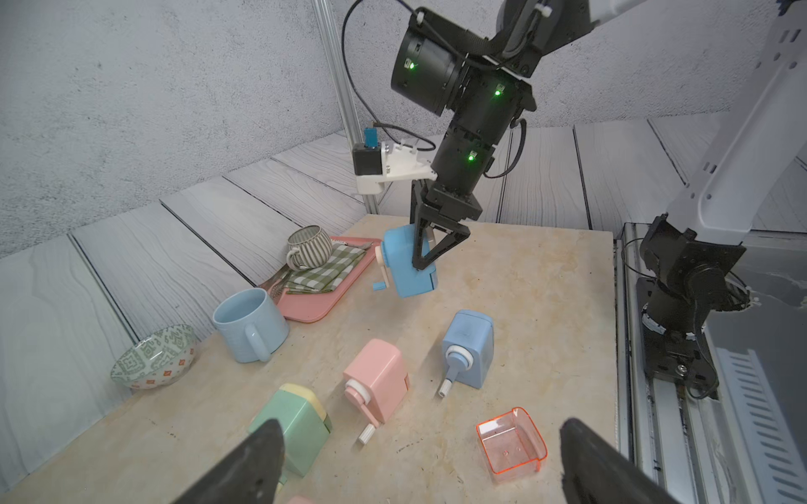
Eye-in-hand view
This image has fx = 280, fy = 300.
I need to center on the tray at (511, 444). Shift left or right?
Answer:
right
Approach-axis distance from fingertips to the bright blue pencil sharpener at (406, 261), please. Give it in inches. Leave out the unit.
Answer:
10.3
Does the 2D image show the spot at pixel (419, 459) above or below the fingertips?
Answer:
below
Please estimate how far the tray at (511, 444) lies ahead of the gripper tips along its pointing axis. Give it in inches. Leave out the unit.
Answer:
5.4
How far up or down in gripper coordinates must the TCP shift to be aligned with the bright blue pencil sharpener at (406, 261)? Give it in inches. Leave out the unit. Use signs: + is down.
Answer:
2.7
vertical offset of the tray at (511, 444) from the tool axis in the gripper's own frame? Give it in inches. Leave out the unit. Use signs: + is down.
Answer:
8.7
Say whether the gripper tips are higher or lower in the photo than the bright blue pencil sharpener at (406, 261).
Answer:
lower
